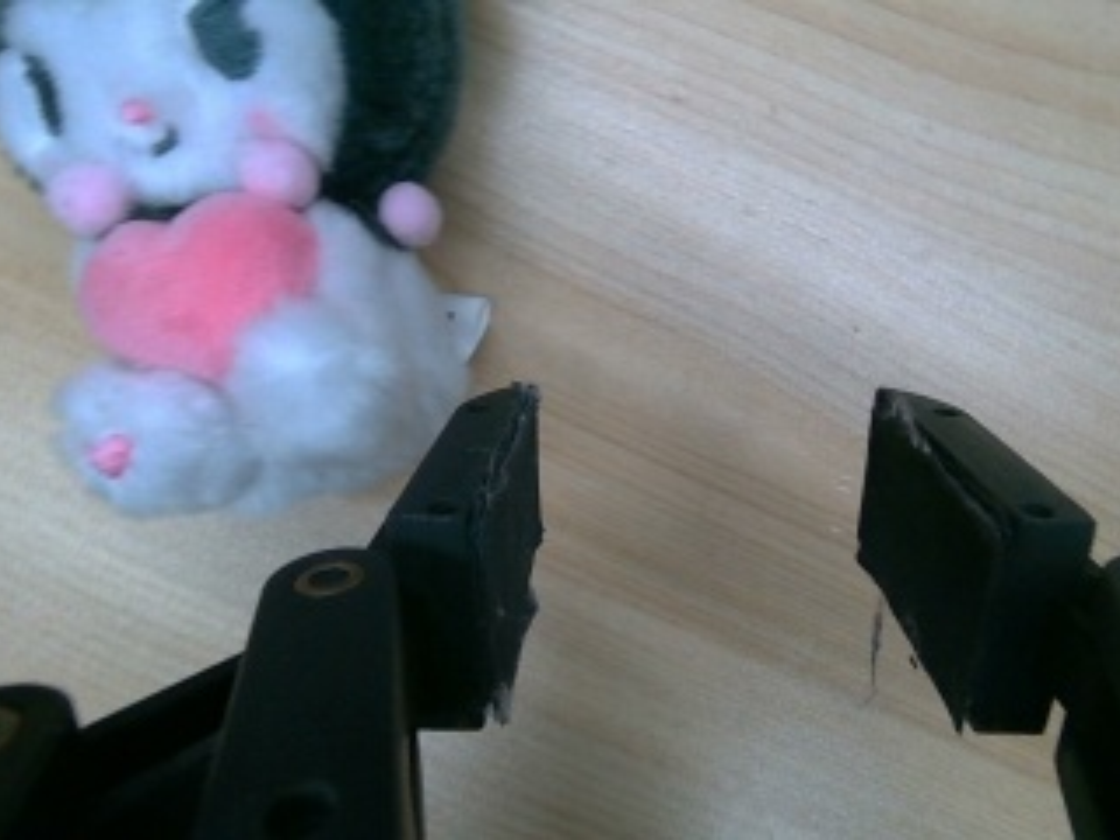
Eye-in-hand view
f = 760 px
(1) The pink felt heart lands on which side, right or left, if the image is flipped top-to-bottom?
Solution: left
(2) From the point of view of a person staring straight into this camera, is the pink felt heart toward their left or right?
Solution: right
